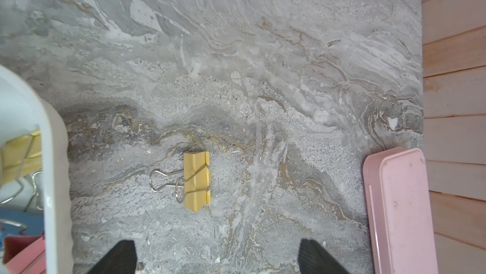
Counting only the direction the gripper points, the pink case at (394, 168) is ahead of the jaw tips by 16.6 cm.
Taken left-right from the claw, the pink binder clip at (25, 249) is located 13.3 cm to the left.
Relative to my fingers, the pink case at (394, 168) is on my right.
Measured along the approach axis, the fingertips are short of the pink binder clip at (25, 249) by 3.3 cm.
